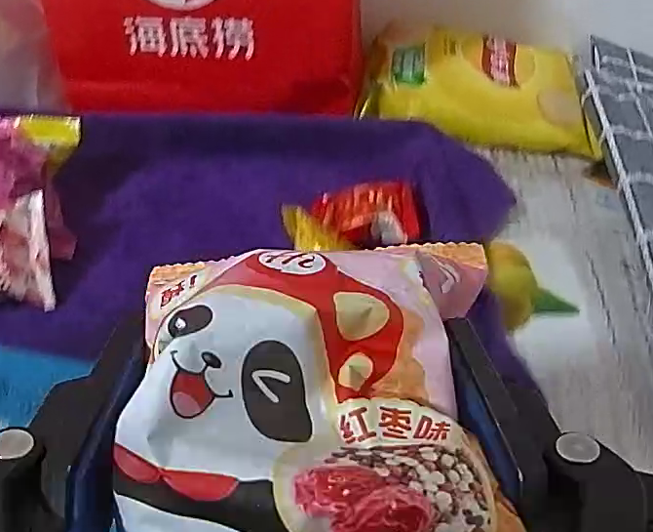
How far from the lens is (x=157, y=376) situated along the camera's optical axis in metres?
0.09

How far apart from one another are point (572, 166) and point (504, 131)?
2.39 inches

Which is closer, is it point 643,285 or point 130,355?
point 130,355

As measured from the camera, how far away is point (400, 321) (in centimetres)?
9.8

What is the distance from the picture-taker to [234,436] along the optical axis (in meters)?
0.08

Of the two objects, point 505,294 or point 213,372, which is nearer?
point 213,372

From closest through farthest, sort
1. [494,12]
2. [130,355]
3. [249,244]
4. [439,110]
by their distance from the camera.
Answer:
[130,355]
[249,244]
[439,110]
[494,12]

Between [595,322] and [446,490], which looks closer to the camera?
[446,490]

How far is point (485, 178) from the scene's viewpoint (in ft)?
1.21

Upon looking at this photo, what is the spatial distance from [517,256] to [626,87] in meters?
0.17

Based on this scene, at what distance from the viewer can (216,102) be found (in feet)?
1.34

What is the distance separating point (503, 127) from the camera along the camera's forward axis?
41.1cm

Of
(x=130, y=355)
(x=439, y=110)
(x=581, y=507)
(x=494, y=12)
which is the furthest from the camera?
(x=494, y=12)

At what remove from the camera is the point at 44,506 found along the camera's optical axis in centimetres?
7.0

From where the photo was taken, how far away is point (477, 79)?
41.7cm

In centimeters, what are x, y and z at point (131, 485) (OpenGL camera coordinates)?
(-2.6, -3.0, -7.5)

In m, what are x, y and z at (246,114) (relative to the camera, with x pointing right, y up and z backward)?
(-0.055, 0.103, -0.401)

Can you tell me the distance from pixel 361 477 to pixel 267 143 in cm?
35.1

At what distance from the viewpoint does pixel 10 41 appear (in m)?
0.40

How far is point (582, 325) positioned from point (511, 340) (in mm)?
45

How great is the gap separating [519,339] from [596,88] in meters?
0.20

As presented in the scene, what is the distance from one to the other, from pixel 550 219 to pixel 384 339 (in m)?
0.32

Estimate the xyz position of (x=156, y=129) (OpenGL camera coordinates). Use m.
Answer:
(-0.120, 0.095, -0.405)
